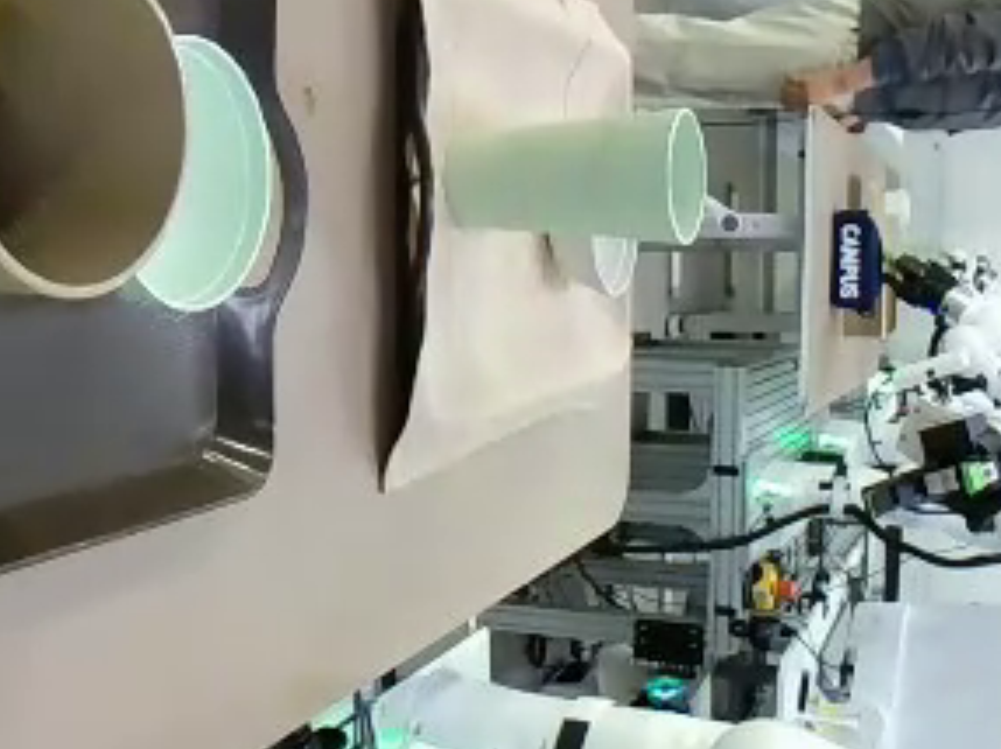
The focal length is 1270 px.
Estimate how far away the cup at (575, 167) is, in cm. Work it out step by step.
Physical size ~ 7.0 cm
Edge pixels: (575, 124), (575, 232)
Size in pixels = 232 - 124 = 108 px
Distance from the camera = focal length * physical size / size in pixels = 1270 * 7.0 / 108 = 82.3 cm
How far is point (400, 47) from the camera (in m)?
0.764
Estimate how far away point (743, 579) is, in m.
2.568
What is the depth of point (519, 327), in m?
0.948
